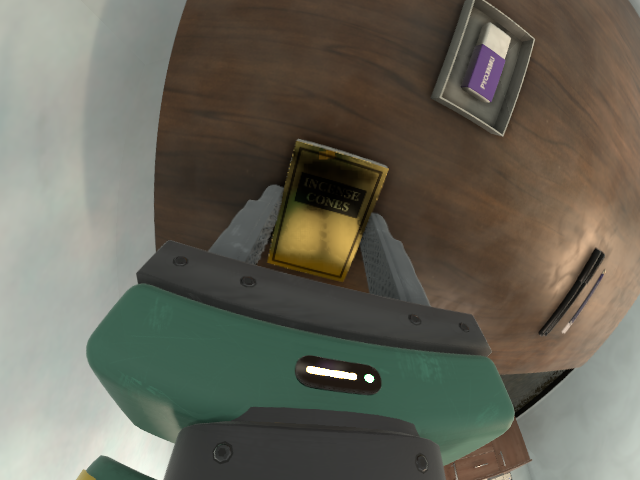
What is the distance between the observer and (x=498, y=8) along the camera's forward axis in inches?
4.26

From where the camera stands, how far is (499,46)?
11.7cm

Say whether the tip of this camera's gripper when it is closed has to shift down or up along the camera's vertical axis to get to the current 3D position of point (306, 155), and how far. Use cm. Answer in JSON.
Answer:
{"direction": "up", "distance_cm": 3.5}

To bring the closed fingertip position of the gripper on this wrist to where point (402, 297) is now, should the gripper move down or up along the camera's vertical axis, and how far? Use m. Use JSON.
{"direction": "down", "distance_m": 0.042}

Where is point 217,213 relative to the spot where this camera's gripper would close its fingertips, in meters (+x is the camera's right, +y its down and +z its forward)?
(-0.087, -0.004, 0.017)

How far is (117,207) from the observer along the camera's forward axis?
1.386ft

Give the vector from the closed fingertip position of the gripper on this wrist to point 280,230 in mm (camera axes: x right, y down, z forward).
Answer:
(-31, 11, -1)

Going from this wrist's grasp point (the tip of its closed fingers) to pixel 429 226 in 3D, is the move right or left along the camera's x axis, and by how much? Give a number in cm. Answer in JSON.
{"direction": "right", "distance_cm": 8.8}

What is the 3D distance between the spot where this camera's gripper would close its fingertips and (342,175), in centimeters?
3.4

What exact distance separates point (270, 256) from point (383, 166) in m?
0.10

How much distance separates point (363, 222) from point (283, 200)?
0.06 meters

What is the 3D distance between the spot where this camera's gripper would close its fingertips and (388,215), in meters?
0.05

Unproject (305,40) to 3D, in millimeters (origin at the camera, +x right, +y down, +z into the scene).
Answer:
(-10, -134, 139)

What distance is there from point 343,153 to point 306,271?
0.09m

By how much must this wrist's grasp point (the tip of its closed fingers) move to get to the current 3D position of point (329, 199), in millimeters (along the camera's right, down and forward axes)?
(4, -9, -13)

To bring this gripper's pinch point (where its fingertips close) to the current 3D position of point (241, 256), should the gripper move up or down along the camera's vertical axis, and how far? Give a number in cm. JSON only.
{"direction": "down", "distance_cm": 2.4}

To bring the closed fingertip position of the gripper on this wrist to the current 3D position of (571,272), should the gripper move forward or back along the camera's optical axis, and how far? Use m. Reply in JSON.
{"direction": "forward", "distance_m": 0.036}

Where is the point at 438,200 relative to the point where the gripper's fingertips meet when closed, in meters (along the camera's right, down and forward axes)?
(0.092, -0.013, 0.005)

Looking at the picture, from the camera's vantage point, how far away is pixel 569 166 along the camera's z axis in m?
0.16

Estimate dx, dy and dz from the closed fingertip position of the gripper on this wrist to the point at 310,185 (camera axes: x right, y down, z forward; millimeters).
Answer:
(-9, -18, -17)
